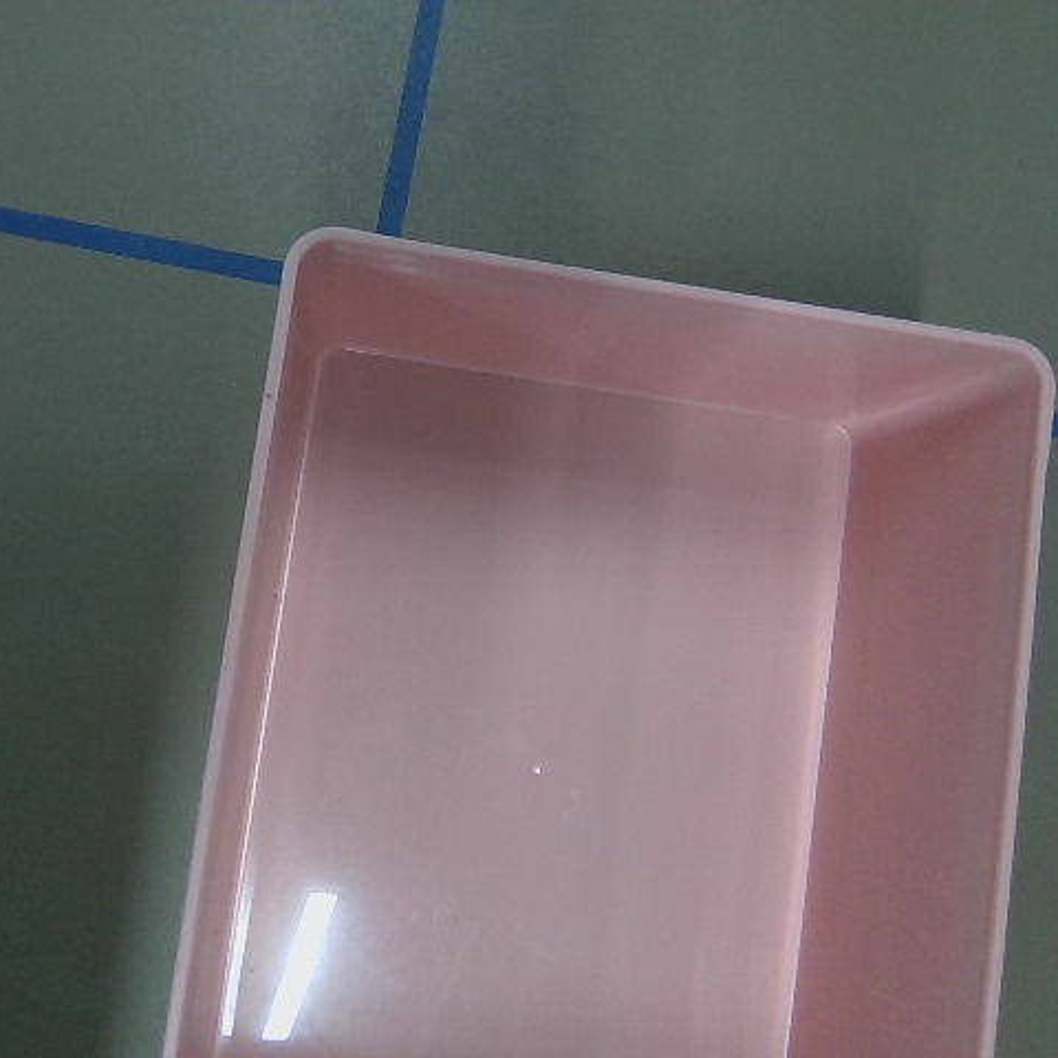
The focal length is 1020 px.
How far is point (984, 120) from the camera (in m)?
0.433
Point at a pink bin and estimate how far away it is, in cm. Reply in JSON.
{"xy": [620, 715], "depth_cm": 40.1}
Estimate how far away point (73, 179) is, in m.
0.408
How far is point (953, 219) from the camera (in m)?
0.429
